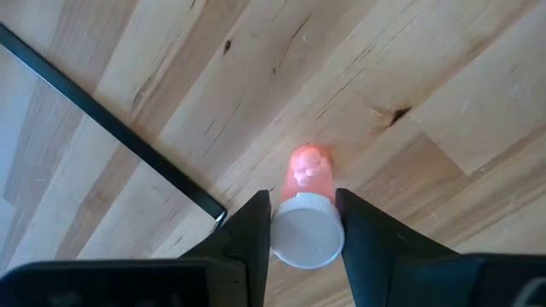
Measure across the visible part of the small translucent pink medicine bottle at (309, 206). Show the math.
Physical size: about 2.0 cm
Edge pixels: (274, 213), (334, 202)
Size in the image = sqrt((334 - 274)^2 + (213 - 202)^2) = 61 px
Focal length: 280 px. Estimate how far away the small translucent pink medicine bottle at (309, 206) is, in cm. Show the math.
Distance = focal length * physical size / size in the image = 280 * 2.0 / 61 = 9.2 cm
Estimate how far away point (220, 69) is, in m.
0.14
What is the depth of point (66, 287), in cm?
3.6
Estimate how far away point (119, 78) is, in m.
0.16
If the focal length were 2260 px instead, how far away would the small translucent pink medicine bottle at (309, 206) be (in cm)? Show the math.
Distance = focal length * physical size / size in the image = 2260 * 2.0 / 61 = 74.1 cm
